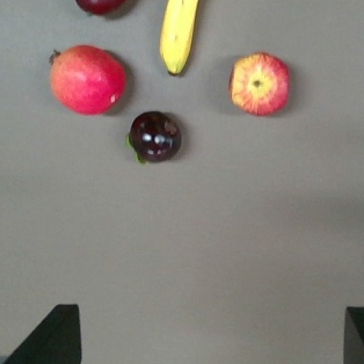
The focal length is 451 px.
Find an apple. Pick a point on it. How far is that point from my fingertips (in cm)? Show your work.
Where the fingertips would meet: pixel (212, 330), depth: about 16.4 cm
Apple: pixel (260, 85), depth: about 47.9 cm
Forward = object depth - fingertip depth = 47.9 - 16.4 = 31.5 cm
Right of the fingertips: about 3.2 cm
Down from the fingertips: about -14.2 cm
Distance = sqrt(forward^2 + right^2 + down^2) = sqrt(31.5^2 + 3.2^2 + (-14.2)^2) = 34.7 cm
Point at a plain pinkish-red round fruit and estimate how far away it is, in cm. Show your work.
Location: (87, 80)
Edges: (61, 53), (113, 105)
Size in pixels = sqrt((113 - 61)^2 + (105 - 53)^2) = 74 px
Physical size: about 7.6 cm
Distance from the camera = focal length * physical size / size in pixels = 451 * 7.6 / 74 = 46.3 cm
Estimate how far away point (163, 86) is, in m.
0.55
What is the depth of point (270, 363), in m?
0.60
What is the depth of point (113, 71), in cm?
49.8
